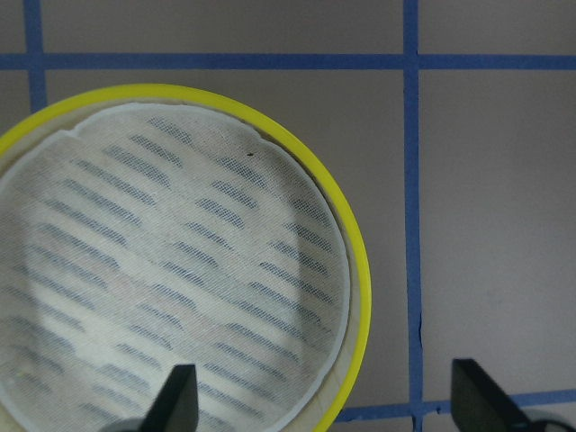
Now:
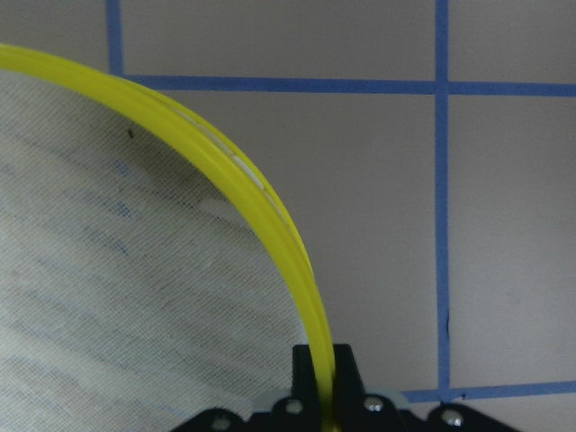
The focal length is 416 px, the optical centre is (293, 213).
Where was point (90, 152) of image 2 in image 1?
out of view
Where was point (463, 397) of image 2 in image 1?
[438, 411]
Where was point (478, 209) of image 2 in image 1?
[454, 200]
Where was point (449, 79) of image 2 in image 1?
[419, 52]
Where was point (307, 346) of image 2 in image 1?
moved
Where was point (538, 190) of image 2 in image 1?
[522, 178]
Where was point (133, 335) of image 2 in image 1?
out of view
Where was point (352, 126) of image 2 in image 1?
[308, 106]
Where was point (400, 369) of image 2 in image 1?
[366, 381]
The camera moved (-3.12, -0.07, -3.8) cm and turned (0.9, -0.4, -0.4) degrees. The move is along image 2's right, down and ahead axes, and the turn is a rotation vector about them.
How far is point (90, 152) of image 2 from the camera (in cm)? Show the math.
In image 1: out of view, so can't triangulate
Depth ≈ 14.4 cm
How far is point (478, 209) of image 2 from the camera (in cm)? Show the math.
In image 1: (454, 200)
Lens distortion: small
With the camera's turn undone = (454, 200) rotated by (-0.9, 0.4, 0.4) degrees = (457, 208)
Shift in x = 457 − 478 = -21 px
Pixels from centre = 457 − 293 = 164 px
Depth = (focal length × move right − pixels from centre × move ahead) ÷ shift = (416 × (-3.12) − 164 × (-3.8)) ÷ (-21) = (-1297.92 − (-623.2)) ÷ (-21) = -674.72 ÷ (-21) = 32.1 cm
